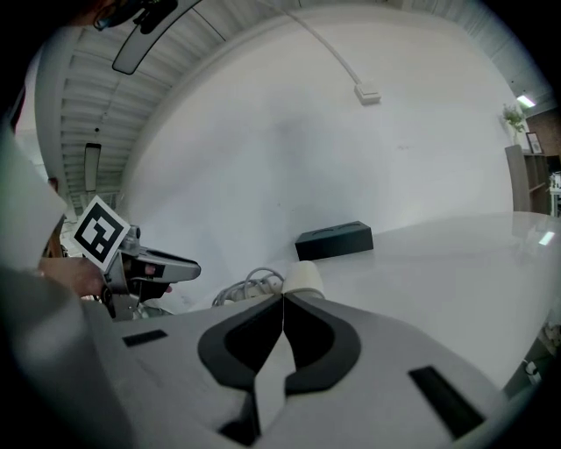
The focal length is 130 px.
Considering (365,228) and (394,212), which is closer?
(365,228)

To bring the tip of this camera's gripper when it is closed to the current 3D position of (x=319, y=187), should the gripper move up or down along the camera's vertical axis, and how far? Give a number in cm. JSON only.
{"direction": "up", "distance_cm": 20.6}

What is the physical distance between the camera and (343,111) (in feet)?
1.383

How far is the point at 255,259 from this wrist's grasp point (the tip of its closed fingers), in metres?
0.584

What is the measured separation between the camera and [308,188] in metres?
0.526

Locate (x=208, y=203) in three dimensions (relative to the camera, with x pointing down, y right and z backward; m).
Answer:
(-0.126, -0.435, -0.716)

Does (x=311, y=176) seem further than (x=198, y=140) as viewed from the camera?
No

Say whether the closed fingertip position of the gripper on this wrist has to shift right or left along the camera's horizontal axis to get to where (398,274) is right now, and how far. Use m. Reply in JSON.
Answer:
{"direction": "right", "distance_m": 0.238}

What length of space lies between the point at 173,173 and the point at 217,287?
90.4 centimetres

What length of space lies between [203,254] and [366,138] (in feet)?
3.548

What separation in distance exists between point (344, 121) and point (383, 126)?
6.49 inches

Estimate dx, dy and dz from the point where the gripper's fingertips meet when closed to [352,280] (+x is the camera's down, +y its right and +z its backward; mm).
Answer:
(64, 158, -145)

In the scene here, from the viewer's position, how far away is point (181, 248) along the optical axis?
0.888m

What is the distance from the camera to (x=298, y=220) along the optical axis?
560 millimetres

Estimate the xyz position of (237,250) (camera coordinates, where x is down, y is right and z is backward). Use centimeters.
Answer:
(13.7, -23.9, -69.2)

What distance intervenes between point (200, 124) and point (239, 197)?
61.0 cm

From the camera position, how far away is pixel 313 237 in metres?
0.445

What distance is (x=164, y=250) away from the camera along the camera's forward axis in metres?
1.019

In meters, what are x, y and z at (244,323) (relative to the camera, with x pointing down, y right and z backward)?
(0.053, -0.021, -0.061)

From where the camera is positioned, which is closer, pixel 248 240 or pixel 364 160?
pixel 364 160

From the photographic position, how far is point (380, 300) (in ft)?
0.552

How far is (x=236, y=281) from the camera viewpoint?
28.95 inches

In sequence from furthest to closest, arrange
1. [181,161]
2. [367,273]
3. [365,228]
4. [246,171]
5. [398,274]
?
1. [181,161]
2. [246,171]
3. [365,228]
4. [367,273]
5. [398,274]

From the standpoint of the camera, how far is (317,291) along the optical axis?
0.547 feet

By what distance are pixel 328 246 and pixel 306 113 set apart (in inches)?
21.99

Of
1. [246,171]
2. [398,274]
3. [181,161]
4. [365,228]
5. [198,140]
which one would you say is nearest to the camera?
[398,274]

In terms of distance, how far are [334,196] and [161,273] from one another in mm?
546
